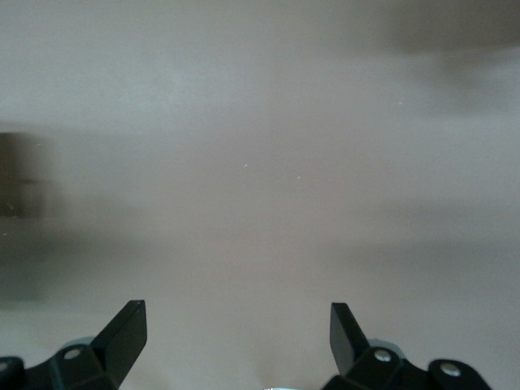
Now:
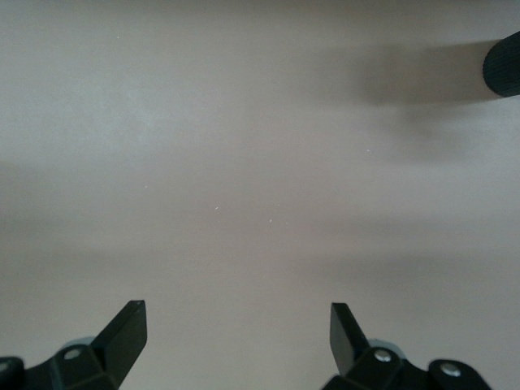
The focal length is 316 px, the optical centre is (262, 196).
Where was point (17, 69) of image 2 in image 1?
[54, 34]
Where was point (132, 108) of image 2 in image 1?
[162, 67]
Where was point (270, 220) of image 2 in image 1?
[299, 176]
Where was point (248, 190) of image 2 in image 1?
[276, 146]
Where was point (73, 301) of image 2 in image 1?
[115, 255]
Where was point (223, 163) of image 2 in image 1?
[252, 120]
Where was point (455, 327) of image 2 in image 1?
[490, 285]
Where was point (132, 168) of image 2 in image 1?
[164, 127]
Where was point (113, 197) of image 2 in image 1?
[147, 156]
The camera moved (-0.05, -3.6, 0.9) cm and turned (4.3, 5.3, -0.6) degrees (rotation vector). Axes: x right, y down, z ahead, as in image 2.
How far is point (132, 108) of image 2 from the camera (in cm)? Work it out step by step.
Match in image 1: (162, 67)
Lens distortion: small
Without the rotation = (162, 67) rotated by (-4.3, -5.3, 0.6) degrees = (133, 89)
Disparity in y = 89 - 108 = -19 px
Pixels from centre = 89 - 196 = -107 px
Depth = (focal length × move down - pixels from centre × move ahead) / disparity = (316 × (-3.6) - (-107) × 0.9) / (-19) = (-1137.6 - (-96.3)) / (-19) = -1041.3 / (-19) = 54.8 cm
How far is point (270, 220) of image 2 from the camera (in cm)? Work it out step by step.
Match in image 1: (299, 176)
Lens distortion: small
Without the rotation = (299, 176) rotated by (-4.3, -5.3, 0.6) degrees = (270, 200)
Disparity in y = 200 - 220 = -20 px
Pixels from centre = 200 - 196 = 4 px
Depth = (focal length × move down - pixels from centre × move ahead) / disparity = (316 × (-3.6) - 4 × 0.9) / (-20) = (-1137.6 - 3.6) / (-20) = -1141.2 / (-20) = 57.1 cm
